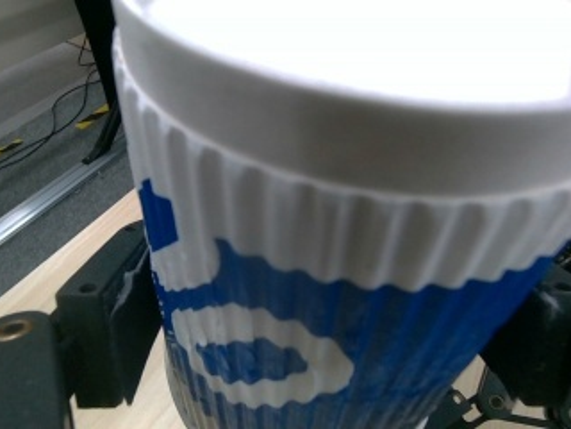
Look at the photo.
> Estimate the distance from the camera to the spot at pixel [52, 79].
Its depth is about 5.8 ft.
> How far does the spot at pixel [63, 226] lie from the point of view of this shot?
I'd say 4.1 ft.
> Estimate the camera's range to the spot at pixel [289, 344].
I'd estimate 0.2 ft.
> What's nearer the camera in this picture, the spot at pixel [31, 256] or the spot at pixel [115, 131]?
Pretty sure it's the spot at pixel [31, 256].
